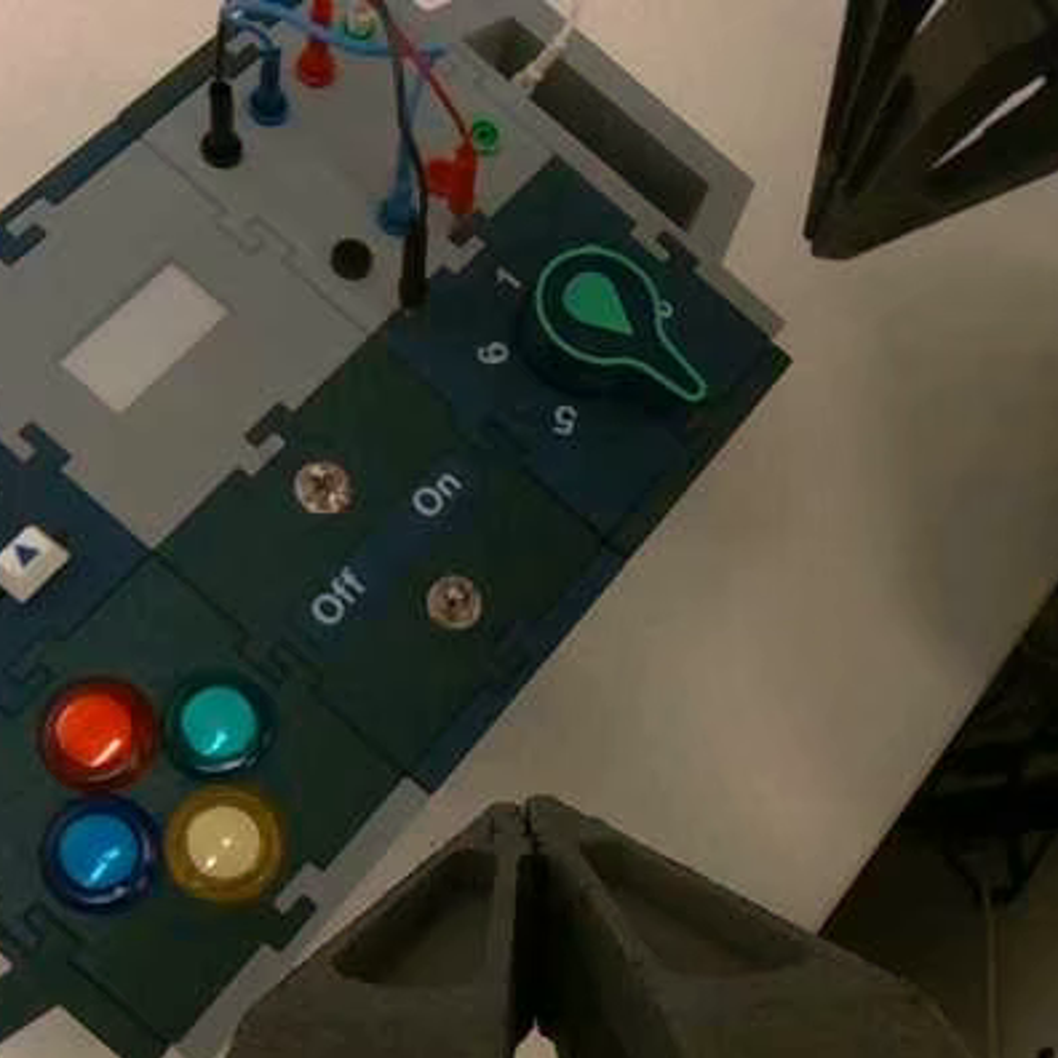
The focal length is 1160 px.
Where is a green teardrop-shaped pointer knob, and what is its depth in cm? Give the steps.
Pixel: (597, 319)
Opposite edges: (611, 391), (625, 256)
Size in pixels = sqrt((625 - 611)^2 + (391 - 256)^2) = 136 px
Actual size: about 4.5 cm
Distance from the camera = focal length * actual size / size in pixels = 1160 * 4.5 / 136 = 38.4 cm
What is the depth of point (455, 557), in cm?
36.0
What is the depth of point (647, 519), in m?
0.38
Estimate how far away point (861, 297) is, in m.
0.52
